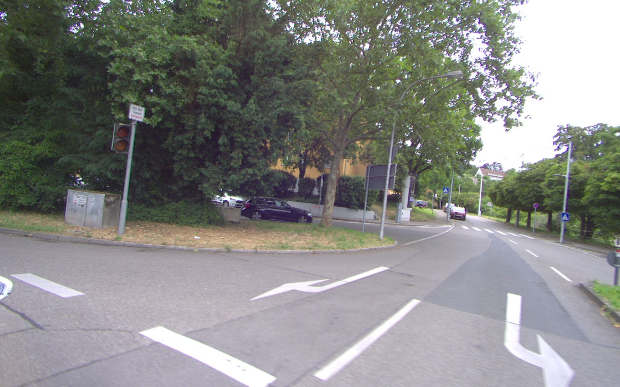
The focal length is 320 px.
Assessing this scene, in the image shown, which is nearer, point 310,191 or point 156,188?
point 156,188

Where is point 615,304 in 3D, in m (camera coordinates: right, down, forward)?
(6.01, 1.94, 6.29)

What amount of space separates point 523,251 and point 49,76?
72.6 ft

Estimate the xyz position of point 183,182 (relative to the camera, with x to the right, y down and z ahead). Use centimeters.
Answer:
(-451, -68, 1122)

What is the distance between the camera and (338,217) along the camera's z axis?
27359 millimetres

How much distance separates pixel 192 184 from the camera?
460 inches

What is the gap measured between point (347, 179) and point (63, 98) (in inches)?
830

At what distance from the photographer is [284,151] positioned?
37.2 feet

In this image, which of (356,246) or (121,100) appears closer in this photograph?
(121,100)

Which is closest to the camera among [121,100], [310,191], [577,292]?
[577,292]

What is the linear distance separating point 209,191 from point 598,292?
10.6m

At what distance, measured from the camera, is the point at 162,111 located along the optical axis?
10.0 meters

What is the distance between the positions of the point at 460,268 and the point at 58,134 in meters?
13.8

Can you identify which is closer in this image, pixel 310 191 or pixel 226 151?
pixel 226 151

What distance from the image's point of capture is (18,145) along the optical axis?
10290mm

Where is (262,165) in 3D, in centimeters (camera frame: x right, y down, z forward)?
(-163, -118, 1065)

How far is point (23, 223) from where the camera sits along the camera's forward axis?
29.2 feet

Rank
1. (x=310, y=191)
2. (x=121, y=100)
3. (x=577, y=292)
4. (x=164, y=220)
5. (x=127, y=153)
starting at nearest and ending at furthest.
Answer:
1. (x=577, y=292)
2. (x=121, y=100)
3. (x=127, y=153)
4. (x=164, y=220)
5. (x=310, y=191)

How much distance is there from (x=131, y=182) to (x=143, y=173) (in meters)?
0.46

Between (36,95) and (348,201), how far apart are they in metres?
21.9

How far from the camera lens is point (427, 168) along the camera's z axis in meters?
37.1

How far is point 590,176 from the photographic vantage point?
22391 millimetres

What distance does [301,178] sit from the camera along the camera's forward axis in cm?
3047
